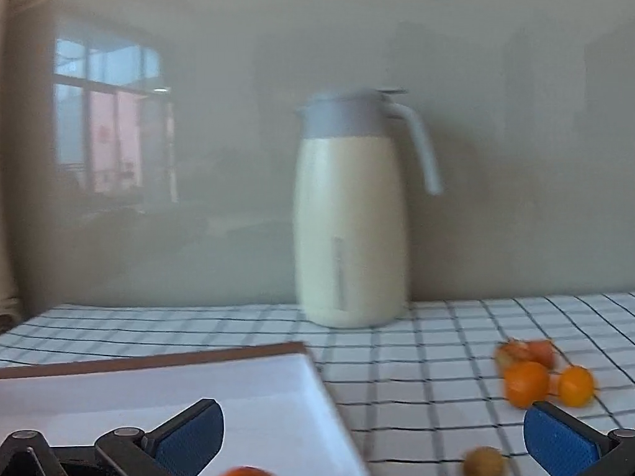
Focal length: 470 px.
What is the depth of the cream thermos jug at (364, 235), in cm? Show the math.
Actual span: about 27.2 cm
Endpoints: (359, 326), (374, 90)
Apparent span = sqrt((374 - 359)^2 + (326 - 90)^2) = 236 px
Distance = focal length * actual span / apparent span = 470 * 27.2 / 236 = 54.2 cm
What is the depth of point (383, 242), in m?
0.525
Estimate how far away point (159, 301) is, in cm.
66.1
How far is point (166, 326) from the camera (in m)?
0.548
